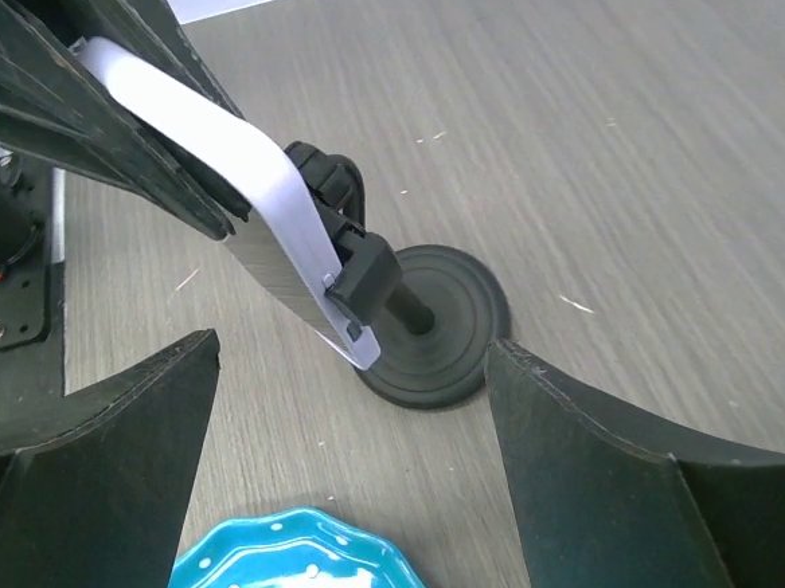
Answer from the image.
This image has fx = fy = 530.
**Question:** How far forward until the jaws are level with the phone stand near (452, 348)?
**Answer:** The phone stand near (452, 348): 11.2 cm.

**Question:** Compute the lateral displacement of the phone stand near (452, 348) from the center of the fingertips.
**Answer:** It comes to 6.4 cm right.

